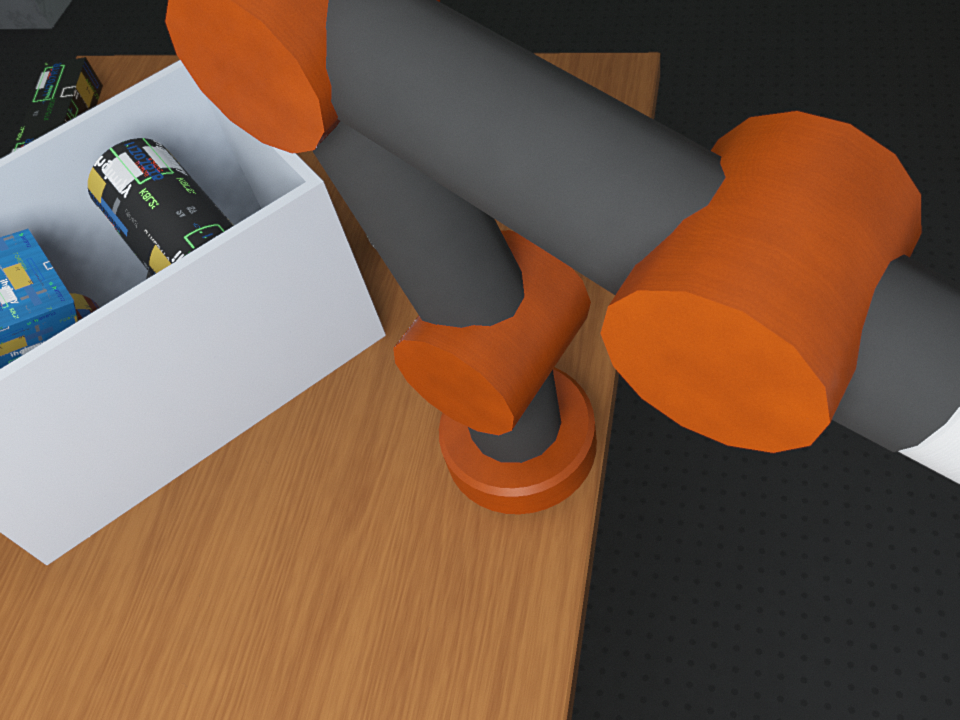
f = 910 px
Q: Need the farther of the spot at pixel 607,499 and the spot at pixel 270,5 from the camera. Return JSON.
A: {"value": "spot at pixel 607,499"}
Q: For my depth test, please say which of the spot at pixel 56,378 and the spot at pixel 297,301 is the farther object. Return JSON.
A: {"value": "spot at pixel 297,301"}
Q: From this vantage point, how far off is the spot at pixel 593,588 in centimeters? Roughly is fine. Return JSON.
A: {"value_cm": 124}
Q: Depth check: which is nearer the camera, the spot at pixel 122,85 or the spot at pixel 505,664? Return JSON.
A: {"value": "spot at pixel 505,664"}
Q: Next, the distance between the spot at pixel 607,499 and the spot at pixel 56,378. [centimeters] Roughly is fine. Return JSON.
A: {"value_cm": 89}
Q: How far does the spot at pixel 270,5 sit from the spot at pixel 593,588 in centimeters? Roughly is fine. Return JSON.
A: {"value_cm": 102}
